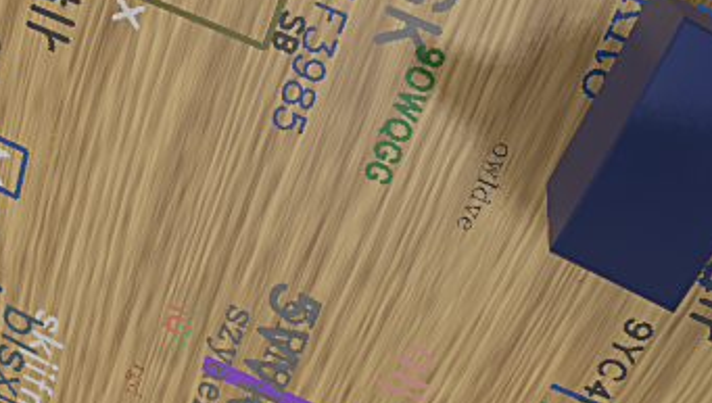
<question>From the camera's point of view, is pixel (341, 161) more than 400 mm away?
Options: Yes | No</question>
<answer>No</answer>
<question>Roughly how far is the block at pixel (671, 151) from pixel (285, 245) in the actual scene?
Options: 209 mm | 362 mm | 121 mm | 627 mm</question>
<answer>121 mm</answer>
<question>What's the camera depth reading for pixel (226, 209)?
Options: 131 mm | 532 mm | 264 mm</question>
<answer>264 mm</answer>
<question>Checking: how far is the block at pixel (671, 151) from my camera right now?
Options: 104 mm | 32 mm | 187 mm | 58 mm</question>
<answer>187 mm</answer>
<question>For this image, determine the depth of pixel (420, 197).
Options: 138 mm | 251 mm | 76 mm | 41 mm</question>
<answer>251 mm</answer>
